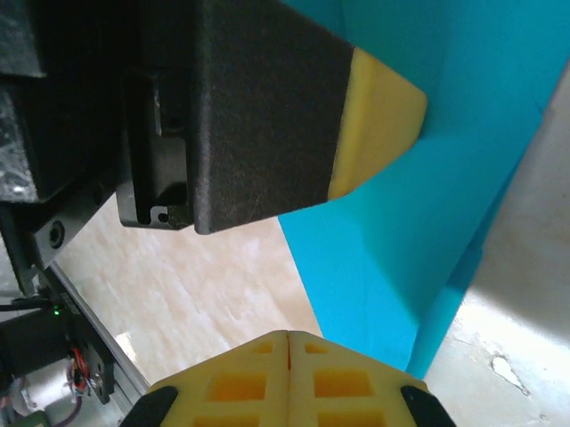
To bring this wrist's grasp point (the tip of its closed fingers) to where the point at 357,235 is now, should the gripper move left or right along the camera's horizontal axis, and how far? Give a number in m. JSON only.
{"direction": "right", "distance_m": 0.026}

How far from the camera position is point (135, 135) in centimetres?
8.2

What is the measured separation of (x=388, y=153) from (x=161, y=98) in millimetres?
58

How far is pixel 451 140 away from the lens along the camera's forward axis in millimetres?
101

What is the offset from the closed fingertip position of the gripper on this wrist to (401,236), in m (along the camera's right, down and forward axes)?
(0.038, -0.029, 0.024)

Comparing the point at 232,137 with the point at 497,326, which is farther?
the point at 497,326

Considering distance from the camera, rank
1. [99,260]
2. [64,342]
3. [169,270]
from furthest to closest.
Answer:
[64,342] > [99,260] > [169,270]

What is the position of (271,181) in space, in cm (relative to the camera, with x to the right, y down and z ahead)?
(-0.3, -0.8, 8.2)

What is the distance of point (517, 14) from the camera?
8.5 centimetres

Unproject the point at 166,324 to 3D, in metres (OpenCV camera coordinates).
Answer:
(-0.085, 0.076, 0.249)

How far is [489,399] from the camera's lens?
108mm

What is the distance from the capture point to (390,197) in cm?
11.7

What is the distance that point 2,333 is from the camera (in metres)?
0.34

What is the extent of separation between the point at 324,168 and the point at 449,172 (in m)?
0.04

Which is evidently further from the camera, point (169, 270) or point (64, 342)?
point (64, 342)

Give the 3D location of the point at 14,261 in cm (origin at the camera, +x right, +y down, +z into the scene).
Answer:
(-4.9, 0.8, 6.3)

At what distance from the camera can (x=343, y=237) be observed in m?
0.13

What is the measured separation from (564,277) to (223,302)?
153 millimetres

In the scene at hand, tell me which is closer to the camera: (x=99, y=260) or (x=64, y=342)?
(x=99, y=260)

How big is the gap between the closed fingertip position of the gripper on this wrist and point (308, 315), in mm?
61

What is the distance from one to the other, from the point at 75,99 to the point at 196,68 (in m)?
0.02

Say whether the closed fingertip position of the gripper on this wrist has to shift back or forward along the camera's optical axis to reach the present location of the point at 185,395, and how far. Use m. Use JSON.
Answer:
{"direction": "back", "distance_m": 0.032}

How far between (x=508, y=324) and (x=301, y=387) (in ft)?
0.23

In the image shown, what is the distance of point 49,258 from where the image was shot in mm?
71

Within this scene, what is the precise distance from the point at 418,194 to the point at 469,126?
0.96 inches

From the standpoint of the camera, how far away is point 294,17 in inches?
2.61

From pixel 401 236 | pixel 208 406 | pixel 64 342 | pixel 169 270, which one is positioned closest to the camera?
pixel 208 406
